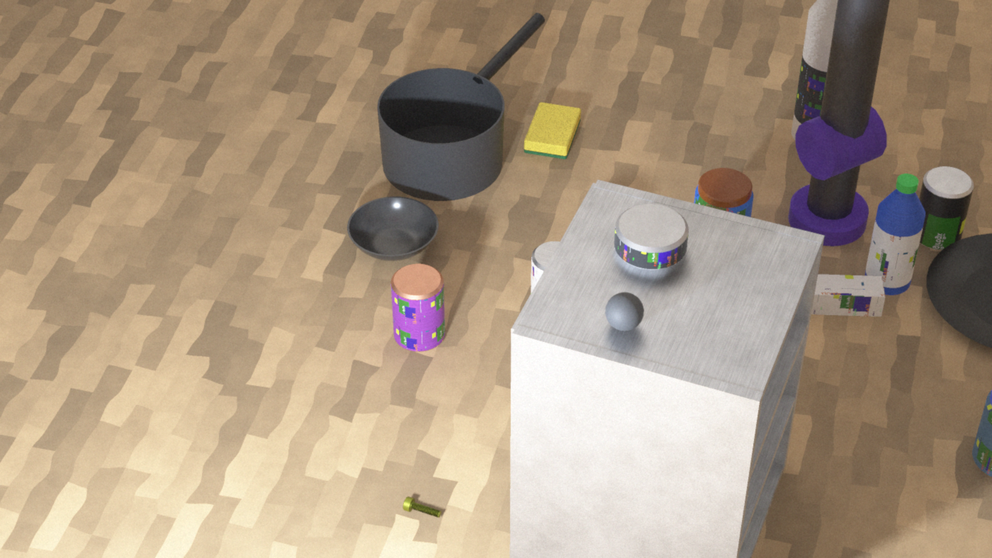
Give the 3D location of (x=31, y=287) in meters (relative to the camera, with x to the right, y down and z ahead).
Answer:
(-0.691, 0.012, 2.571)

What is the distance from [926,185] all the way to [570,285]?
32.77 inches

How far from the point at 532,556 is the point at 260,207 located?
2.696ft

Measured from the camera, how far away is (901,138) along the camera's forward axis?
9.292 ft

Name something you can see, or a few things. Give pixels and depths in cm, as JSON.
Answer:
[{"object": "ball", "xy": [624, 311], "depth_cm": 188.9}, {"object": "sponge", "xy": [552, 130], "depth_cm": 280.7}]

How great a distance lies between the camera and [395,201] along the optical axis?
104.93 inches

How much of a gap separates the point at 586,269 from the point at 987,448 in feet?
2.132

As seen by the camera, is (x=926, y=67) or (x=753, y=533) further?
(x=926, y=67)

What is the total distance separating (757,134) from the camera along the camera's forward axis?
9.321 ft

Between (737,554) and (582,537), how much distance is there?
0.195 meters

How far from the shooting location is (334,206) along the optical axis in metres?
2.707

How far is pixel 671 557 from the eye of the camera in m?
2.062

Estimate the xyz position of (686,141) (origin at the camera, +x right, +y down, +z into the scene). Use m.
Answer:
(0.313, -0.226, 2.827)

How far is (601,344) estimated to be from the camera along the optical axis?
190.2 cm

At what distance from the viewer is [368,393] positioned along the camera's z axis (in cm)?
240.9

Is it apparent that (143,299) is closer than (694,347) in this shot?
No

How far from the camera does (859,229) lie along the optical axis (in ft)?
8.617

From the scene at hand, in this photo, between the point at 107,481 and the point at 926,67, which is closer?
the point at 107,481
